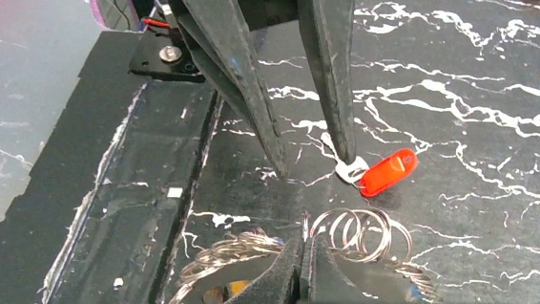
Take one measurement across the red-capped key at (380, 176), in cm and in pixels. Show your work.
True size ≈ 4.8 cm
Edge pixels: (360, 190), (415, 155)
Size in the image = √((415 − 360)² + (190 − 155)²) = 65 px
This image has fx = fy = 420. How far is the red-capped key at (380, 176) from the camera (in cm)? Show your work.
Depth = focal length × true size / size in the image = 420 × 4.8 / 65 = 31.0 cm
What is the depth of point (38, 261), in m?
0.27
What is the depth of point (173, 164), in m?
0.32
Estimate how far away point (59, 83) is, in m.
0.36
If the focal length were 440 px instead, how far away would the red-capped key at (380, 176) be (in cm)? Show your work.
Depth = focal length × true size / size in the image = 440 × 4.8 / 65 = 32.5 cm
